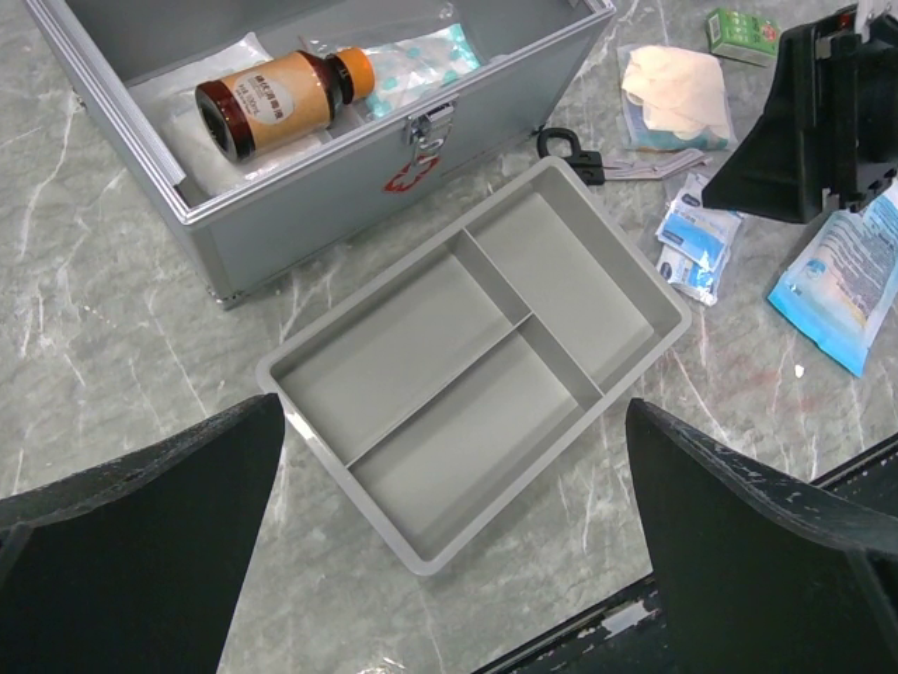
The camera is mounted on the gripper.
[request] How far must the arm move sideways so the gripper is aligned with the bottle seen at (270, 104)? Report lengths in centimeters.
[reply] left: 10.9 cm
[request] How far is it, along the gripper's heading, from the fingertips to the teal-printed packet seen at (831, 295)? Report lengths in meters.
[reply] 0.238 m
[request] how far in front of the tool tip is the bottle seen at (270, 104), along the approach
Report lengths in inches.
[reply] 8.9 in
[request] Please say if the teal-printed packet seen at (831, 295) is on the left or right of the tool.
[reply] right
